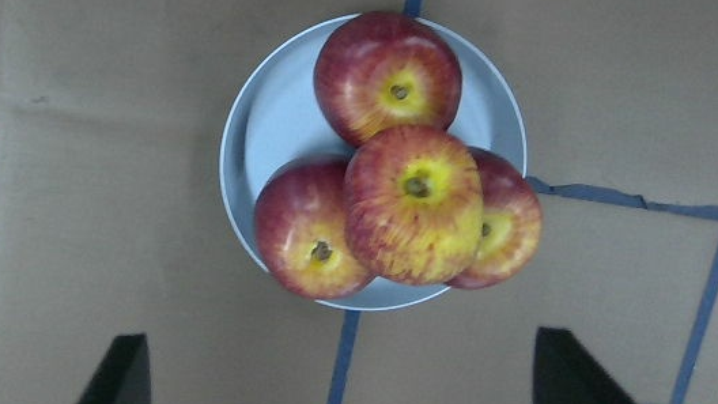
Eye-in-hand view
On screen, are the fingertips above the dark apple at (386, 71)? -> no
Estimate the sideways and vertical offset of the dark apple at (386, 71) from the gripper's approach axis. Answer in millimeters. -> 35 right, 67 up
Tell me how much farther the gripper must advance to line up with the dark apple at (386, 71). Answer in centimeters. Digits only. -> 16.1
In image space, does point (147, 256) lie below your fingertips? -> no
